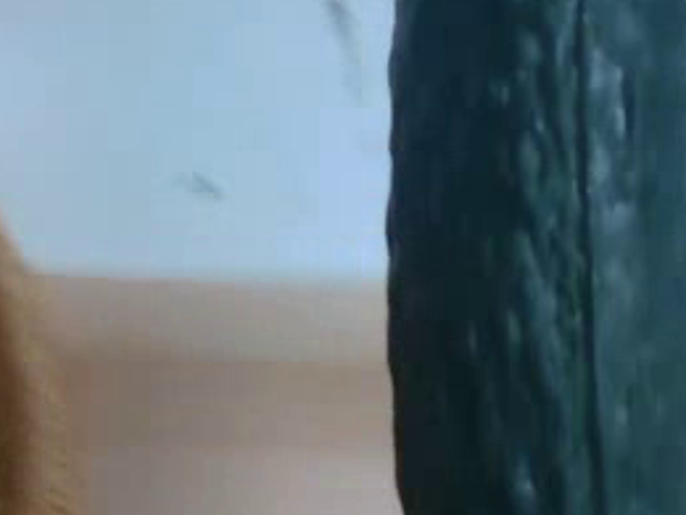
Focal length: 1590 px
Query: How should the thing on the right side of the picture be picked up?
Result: Gently, with a steady grip
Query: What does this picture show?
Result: A blurry close-up shows a dark green, bumpy-surfaced object on the right, a pale blue-white area with faint dark marks at the upper left, a beige-brown area below it, and a fuzzy orange-brown edge at the far left.
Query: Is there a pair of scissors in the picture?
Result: No, there are no scissors in the picture.
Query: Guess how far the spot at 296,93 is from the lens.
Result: Around 0.414m.
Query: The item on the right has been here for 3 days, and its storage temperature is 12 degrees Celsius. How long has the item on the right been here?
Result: It has been here for 3 days.
